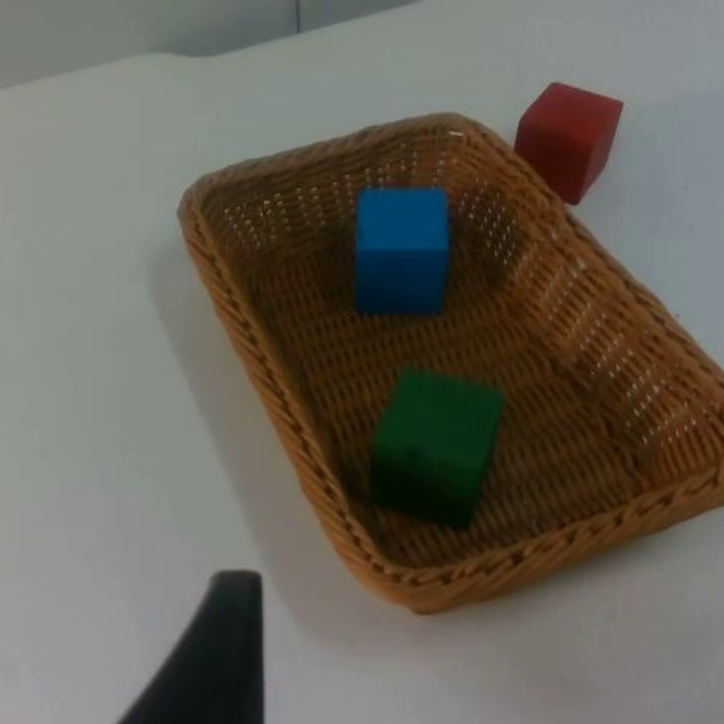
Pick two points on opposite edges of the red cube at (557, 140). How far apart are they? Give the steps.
Real span ≈ 6.1 cm
Edge pixels: (519, 129), (607, 155)
Apparent span = √((607 - 519)² + (155 - 129)²) = 92 px
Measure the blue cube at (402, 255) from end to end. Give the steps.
Real span ≈ 6.9 cm
Edge pixels: (402, 189), (402, 312)
Apparent span = 312 - 189 = 123 px
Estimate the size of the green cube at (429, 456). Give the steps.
Real span ≈ 6.5 cm
Edge pixels: (415, 513), (449, 377)
Apparent span = √((449 - 415)² + (513 - 377)²) = 140 px
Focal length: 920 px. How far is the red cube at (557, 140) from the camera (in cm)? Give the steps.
Depth = focal length · real span / apparent span = 920 · 6.1 / 92 = 61.0 cm
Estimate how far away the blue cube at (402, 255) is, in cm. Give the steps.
Depth = focal length · real span / apparent span = 920 · 6.9 / 123 = 51.6 cm
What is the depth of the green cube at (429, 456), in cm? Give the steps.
Depth = focal length · real span / apparent span = 920 · 6.5 / 140 = 42.7 cm
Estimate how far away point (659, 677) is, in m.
0.397
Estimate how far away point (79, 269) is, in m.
0.583
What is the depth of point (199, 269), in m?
0.489
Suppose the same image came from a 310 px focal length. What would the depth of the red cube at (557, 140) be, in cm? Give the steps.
Depth = focal length · real span / apparent span = 310 · 6.1 / 92 = 20.6 cm
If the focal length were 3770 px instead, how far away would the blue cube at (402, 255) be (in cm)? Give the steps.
Depth = focal length · real span / apparent span = 3770 · 6.9 / 123 = 211.5 cm
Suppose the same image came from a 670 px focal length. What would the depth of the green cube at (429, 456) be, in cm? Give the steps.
Depth = focal length · real span / apparent span = 670 · 6.5 / 140 = 31.1 cm
